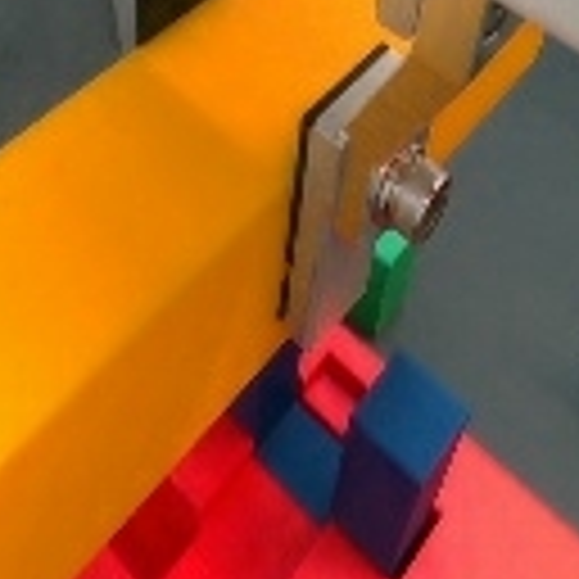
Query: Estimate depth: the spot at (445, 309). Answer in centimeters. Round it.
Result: 42 cm
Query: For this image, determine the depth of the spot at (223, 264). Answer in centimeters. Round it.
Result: 11 cm
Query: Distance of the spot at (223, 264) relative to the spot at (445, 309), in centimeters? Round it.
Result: 32 cm
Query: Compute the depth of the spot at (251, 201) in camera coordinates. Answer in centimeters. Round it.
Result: 11 cm
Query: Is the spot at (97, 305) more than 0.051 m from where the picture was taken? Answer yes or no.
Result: yes
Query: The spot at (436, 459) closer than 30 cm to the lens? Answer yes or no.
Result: yes
